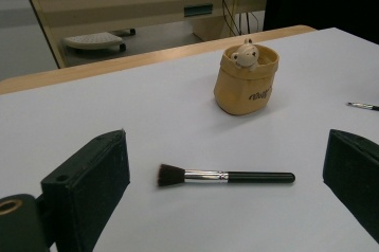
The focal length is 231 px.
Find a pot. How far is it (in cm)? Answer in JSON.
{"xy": [246, 79], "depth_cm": 29.4}
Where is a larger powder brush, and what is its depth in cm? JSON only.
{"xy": [226, 176], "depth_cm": 24.3}
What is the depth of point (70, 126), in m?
0.305
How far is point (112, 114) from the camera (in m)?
0.326
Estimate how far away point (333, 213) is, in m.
0.225
